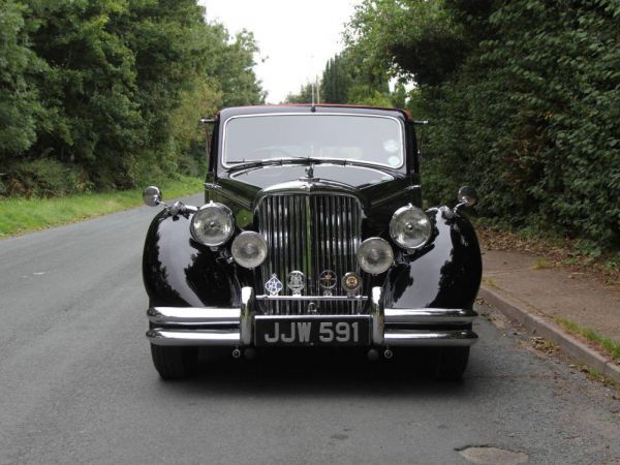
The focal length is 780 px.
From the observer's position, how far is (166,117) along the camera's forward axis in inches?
1496

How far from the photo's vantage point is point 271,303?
500 centimetres

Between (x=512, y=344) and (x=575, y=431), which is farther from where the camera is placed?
(x=512, y=344)

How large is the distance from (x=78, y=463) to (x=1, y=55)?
21.0 metres

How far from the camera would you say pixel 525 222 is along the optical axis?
13219 mm

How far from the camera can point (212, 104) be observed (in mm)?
55188

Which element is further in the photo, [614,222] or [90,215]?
[90,215]

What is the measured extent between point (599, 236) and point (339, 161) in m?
5.27

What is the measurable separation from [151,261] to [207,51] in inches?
1339

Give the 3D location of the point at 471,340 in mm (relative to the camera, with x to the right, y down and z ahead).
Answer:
(1018, 679, 4926)

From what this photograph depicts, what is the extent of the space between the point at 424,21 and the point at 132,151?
810 inches

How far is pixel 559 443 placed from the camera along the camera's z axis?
4.09m

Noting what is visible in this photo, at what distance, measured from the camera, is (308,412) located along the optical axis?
4605 mm

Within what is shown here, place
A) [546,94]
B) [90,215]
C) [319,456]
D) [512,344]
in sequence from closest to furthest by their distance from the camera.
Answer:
[319,456], [512,344], [546,94], [90,215]

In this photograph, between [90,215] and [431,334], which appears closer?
[431,334]

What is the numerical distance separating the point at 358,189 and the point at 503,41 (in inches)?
348

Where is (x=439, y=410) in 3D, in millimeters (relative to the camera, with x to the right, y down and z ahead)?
(775, 1065, 4676)

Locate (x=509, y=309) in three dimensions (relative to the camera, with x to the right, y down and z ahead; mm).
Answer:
(1942, 748, 7602)

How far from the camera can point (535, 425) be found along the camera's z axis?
14.4ft

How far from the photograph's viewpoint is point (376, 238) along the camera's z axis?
4941 millimetres

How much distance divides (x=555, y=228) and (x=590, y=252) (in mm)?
2080

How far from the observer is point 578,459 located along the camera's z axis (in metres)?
3.86

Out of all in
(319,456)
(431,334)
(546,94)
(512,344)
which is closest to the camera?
(319,456)
